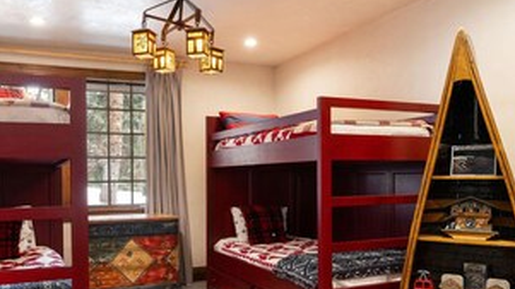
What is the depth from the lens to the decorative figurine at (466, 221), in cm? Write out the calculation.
Edge pixels: (443, 231), (496, 231)
True size across the view ≈ 31.5 cm
Apparent size = 496 - 443 = 53 px
Focal length ≈ 460 px
Distance from the camera = focal length · true size / apparent size = 460 · 31.5 / 53 = 273.4 cm
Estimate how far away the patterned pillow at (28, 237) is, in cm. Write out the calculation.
Edge pixels: (23, 220), (28, 252)
True size across the view ≈ 24.6 cm
Apparent size = √((28 - 23)² + (252 - 220)²) = 32 px
Distance from the camera = focal length · true size / apparent size = 460 · 24.6 / 32 = 353.6 cm
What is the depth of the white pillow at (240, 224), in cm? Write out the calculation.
Edge pixels: (236, 206), (243, 243)
True size across the view ≈ 35.3 cm
Apparent size = √((243 - 236)² + (243 - 206)²) = 38 px
Distance from the camera = focal length · true size / apparent size = 460 · 35.3 / 38 = 427.3 cm
